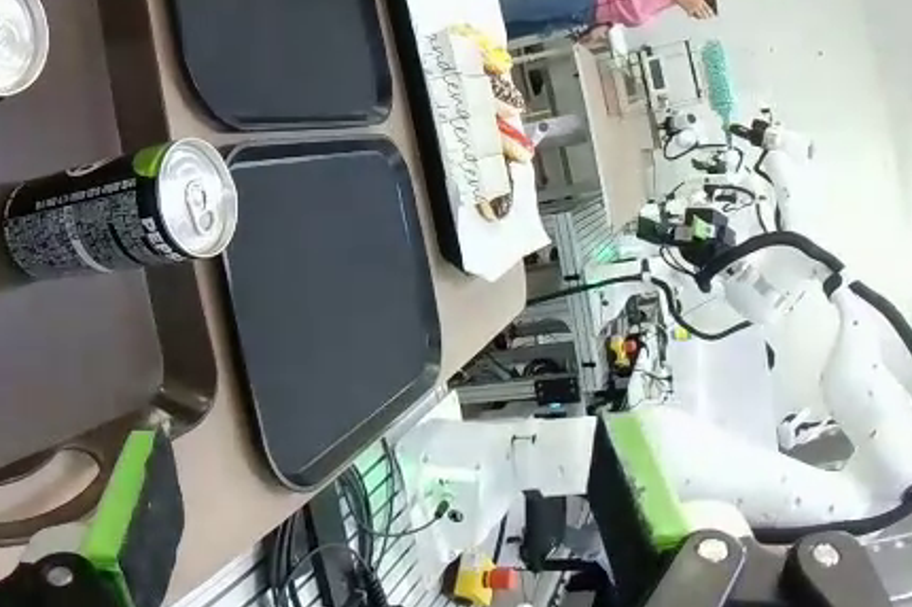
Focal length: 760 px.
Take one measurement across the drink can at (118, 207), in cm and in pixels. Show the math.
Real size ≈ 4.7 cm
Opposite edges: (109, 161), (130, 267)
Size in the image = √((130 − 109)² + (267 − 161)²) = 108 px
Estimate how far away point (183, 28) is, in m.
0.514
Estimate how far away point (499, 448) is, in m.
1.052
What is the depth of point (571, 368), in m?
2.513
